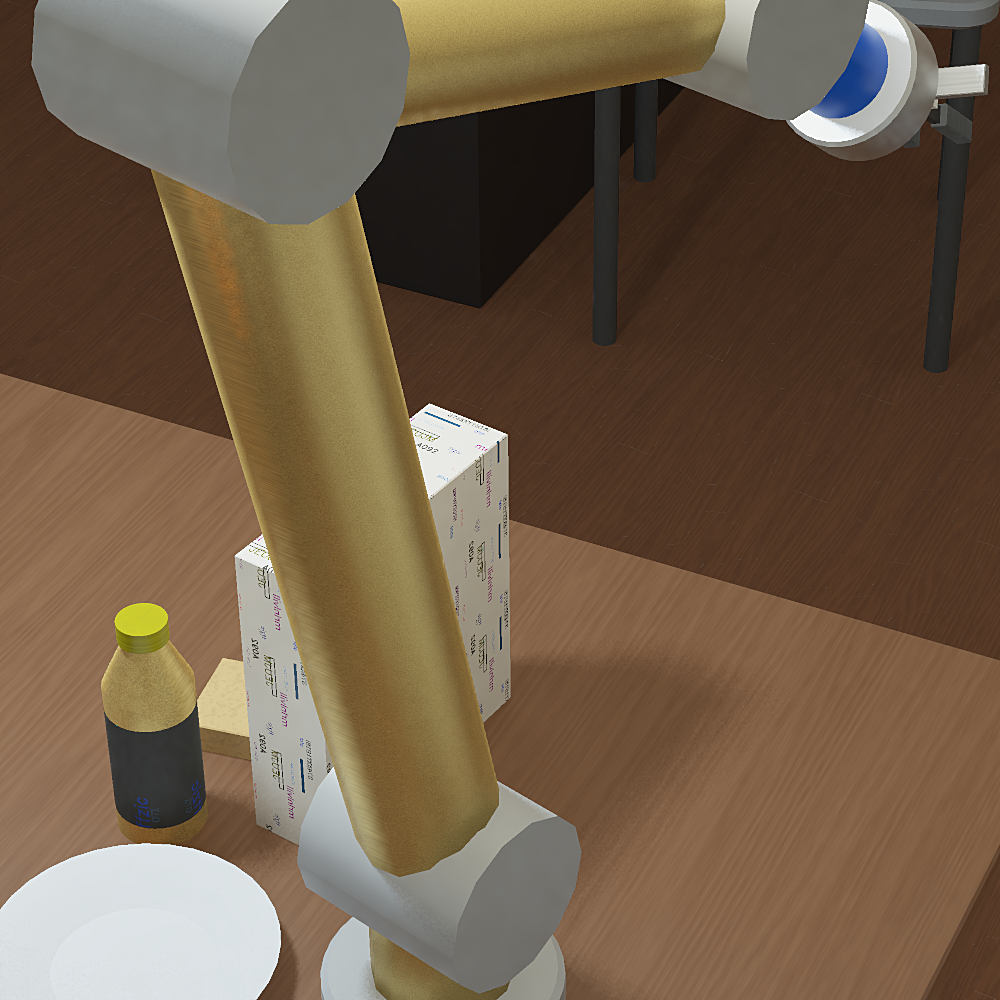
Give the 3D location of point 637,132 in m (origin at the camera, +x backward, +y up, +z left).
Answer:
(-3.538, 0.458, -0.171)

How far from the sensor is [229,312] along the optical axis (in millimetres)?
1175

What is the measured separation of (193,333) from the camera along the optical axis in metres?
3.302

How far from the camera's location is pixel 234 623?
72.59 inches

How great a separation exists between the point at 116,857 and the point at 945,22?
1.644 m

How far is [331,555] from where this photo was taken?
1.275 meters

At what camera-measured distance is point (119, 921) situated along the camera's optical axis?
5.313 ft

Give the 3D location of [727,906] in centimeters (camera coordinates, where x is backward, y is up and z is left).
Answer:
(-163.0, -23.3, -13.1)

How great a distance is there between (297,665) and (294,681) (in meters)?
0.013

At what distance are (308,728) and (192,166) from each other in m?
0.579

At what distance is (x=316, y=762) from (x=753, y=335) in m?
1.746

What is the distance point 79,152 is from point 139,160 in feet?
8.424

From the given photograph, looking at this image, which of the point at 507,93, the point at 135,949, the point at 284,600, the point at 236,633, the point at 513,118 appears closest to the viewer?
the point at 507,93

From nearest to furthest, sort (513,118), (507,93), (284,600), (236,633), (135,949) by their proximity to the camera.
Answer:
(507,93) < (284,600) < (135,949) < (236,633) < (513,118)

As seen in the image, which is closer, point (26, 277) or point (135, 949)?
point (135, 949)

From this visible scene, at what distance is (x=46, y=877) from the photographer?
1626mm

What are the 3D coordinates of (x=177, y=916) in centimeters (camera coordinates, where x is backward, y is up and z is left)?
(-162.2, -23.8, 18.4)

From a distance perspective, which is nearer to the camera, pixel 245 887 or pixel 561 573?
pixel 245 887

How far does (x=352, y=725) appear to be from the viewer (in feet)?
4.476

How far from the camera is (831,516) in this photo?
3.003 metres

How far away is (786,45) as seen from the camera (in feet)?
4.419

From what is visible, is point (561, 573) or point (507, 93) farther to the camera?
point (561, 573)

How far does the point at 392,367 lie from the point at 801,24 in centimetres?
27.7
